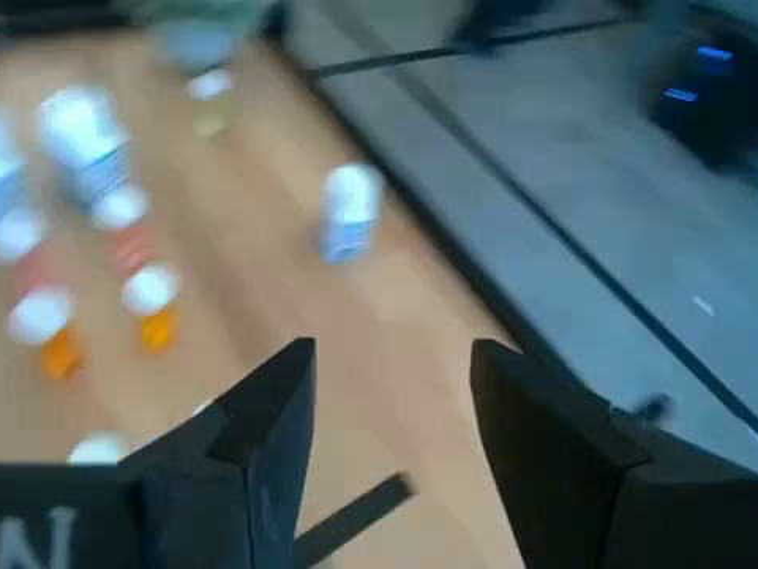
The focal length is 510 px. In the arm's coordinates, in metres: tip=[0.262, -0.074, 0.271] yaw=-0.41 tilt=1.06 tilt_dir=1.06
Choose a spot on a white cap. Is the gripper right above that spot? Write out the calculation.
White cap: pixel (152, 285)
Spot straight below the gripper: below the image
Error right in the image ≈ -0.102 m
Error up in the image ≈ 0.141 m
Image right, in the arm's axes = (cos(yaw), sin(yaw)) = (cos(-0.41), sin(-0.41)) = (0.917, -0.399)
Image up, in the arm's axes = (-sin(yaw), cos(yaw)) = (0.399, 0.917)
Move = error right * image right + error up * image up = -0.102 * (0.917, -0.399) + 0.141 * (0.399, 0.917) = (-0.037, 0.170) m
Goal = tip + move = (0.262, -0.074) + (-0.037, 0.170) = (0.225, 0.096) m
Length of the move = sqrt((-0.037)^2 + 0.170^2) = 0.174 m
Lined up (within 0.02 m)? 0.174 >= 0.02, so no
